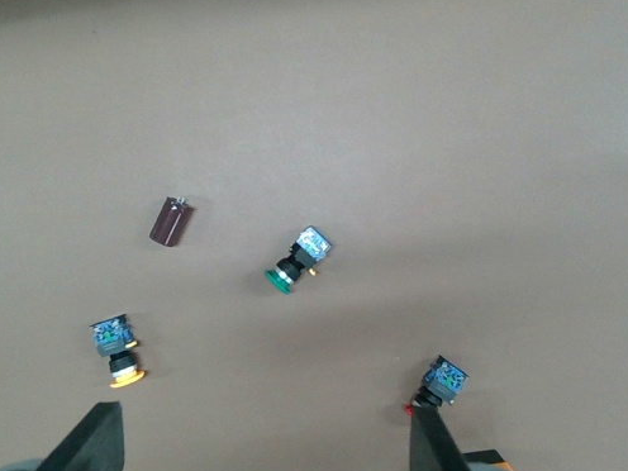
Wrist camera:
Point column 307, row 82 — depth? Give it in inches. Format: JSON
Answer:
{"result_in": 22.1}
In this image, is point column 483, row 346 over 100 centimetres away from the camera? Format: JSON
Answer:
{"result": false}
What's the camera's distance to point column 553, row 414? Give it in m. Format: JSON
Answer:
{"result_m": 0.589}
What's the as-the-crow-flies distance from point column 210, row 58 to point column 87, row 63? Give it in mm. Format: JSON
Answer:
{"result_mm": 143}
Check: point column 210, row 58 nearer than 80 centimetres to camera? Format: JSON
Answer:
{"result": true}
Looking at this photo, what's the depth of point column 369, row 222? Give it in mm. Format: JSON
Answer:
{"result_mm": 572}
